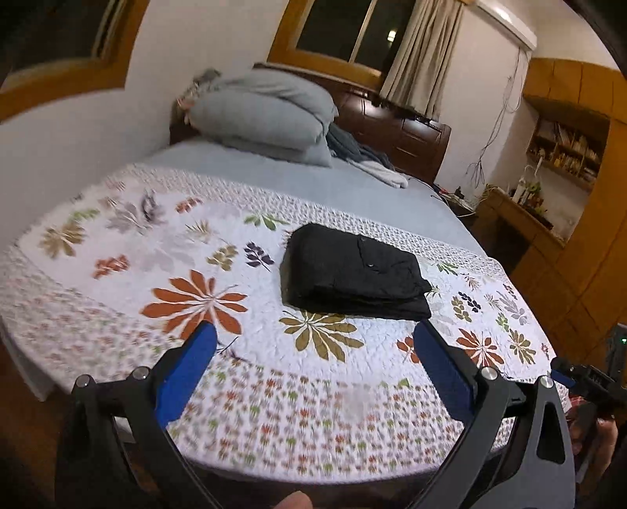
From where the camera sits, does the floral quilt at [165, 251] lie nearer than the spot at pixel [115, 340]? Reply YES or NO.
NO

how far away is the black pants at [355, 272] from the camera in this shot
19.0 inches

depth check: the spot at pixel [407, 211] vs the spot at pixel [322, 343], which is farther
The spot at pixel [407, 211]

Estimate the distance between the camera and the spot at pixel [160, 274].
14.5 inches

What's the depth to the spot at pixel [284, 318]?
15.7 inches

